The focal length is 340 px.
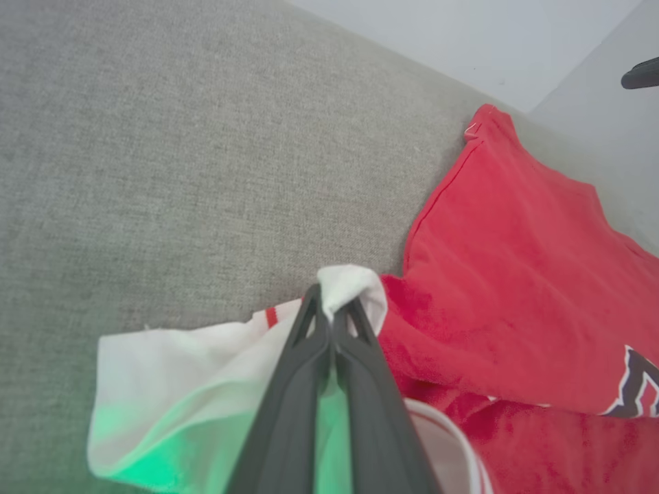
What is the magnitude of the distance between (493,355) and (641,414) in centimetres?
9.9

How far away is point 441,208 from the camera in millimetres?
199

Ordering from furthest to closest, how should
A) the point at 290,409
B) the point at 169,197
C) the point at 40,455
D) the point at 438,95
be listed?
the point at 438,95 → the point at 169,197 → the point at 40,455 → the point at 290,409

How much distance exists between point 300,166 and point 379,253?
0.06m

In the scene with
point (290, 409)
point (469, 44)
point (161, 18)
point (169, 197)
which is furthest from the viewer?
point (469, 44)

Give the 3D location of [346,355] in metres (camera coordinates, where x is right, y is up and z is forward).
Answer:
(0.004, -0.025, 0.075)

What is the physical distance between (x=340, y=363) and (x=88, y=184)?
0.12m

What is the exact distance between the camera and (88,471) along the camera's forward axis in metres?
0.09

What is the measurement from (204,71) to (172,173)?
0.245 ft

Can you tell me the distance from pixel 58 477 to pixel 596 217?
0.38 metres

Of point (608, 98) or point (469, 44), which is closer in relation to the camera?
point (469, 44)

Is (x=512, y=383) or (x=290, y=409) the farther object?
(x=512, y=383)

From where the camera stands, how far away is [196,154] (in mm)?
154

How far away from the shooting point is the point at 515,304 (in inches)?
7.12

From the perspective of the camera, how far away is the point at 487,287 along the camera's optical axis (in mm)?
181

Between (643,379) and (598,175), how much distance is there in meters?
0.28

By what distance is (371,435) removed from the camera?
6.1 centimetres

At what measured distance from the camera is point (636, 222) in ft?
1.14

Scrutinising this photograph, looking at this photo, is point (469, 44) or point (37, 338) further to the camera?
point (469, 44)

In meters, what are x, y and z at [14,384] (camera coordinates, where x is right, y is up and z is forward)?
(-0.092, -0.040, 0.093)

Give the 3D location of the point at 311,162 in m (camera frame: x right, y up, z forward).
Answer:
(-0.009, 0.044, 0.180)

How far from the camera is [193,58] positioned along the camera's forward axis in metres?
0.19

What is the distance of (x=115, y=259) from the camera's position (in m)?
0.12
